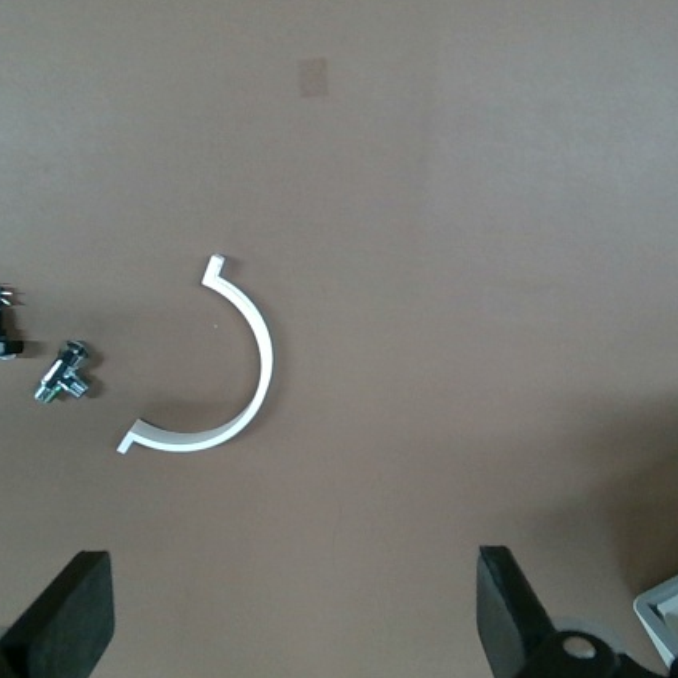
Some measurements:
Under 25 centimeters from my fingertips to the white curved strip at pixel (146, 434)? No
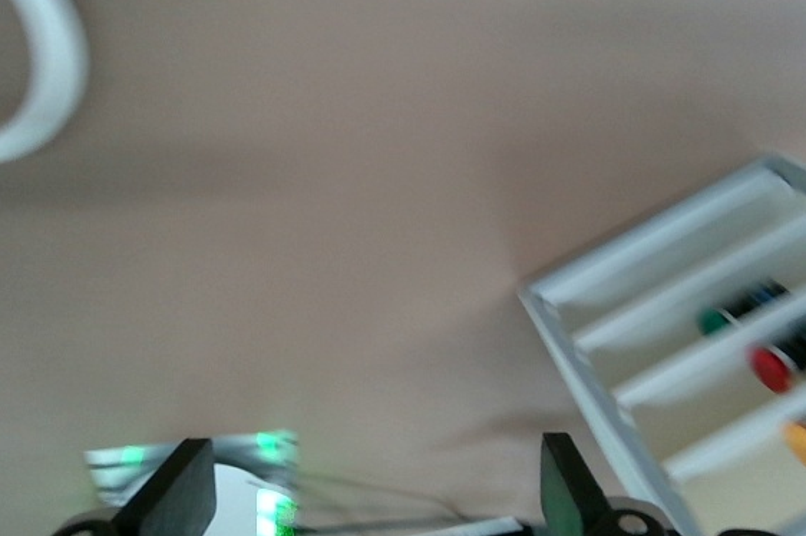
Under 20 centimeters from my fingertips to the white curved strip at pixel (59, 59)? No
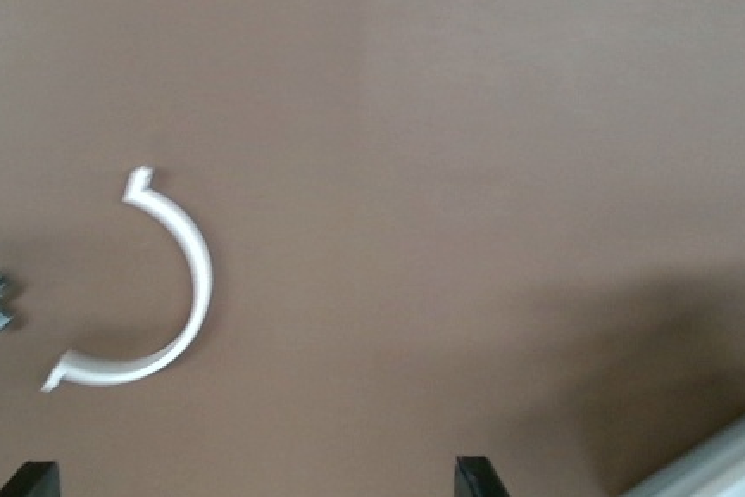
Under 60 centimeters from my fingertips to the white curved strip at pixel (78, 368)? Yes
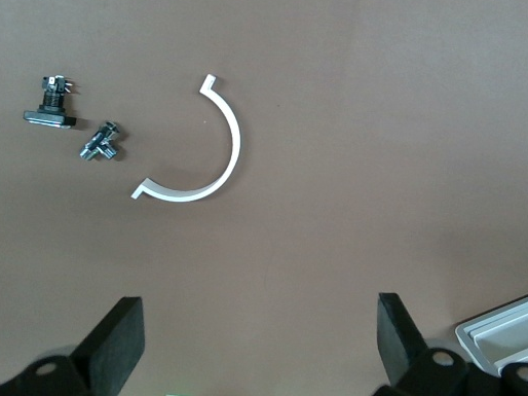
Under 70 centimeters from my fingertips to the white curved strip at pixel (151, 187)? Yes
